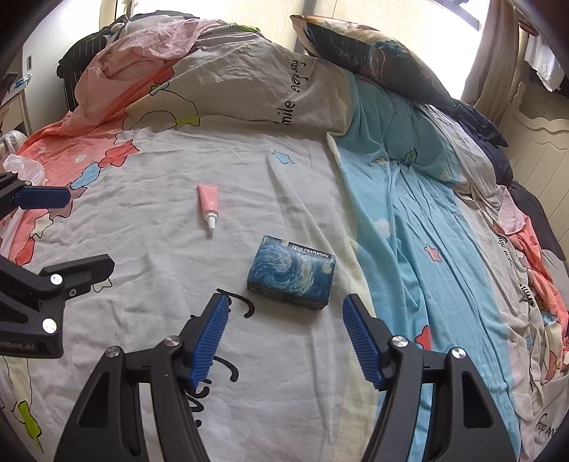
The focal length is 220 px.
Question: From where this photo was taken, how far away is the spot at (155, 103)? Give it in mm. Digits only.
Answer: 311

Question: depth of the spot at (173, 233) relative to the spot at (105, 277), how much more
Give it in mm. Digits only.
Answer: 91

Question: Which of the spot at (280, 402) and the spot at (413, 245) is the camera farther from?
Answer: spot at (413, 245)

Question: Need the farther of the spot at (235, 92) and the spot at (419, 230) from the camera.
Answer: spot at (235, 92)

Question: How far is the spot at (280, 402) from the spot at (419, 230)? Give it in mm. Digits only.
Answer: 266

